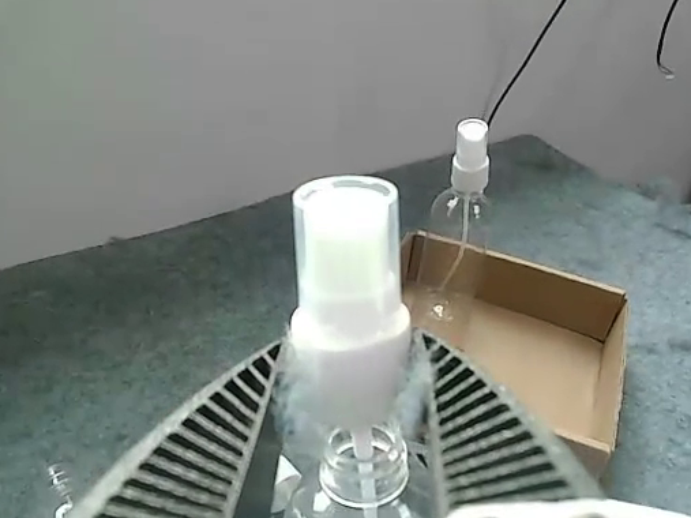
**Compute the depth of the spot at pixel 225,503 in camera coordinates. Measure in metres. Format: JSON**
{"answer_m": 0.090}

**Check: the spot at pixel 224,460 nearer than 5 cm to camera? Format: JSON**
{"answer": false}

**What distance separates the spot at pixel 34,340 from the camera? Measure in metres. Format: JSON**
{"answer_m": 0.380}

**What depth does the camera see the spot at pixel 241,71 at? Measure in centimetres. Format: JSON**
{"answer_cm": 48.6}

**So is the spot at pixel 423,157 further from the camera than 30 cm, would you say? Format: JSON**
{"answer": true}

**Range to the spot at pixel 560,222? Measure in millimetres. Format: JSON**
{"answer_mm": 568}

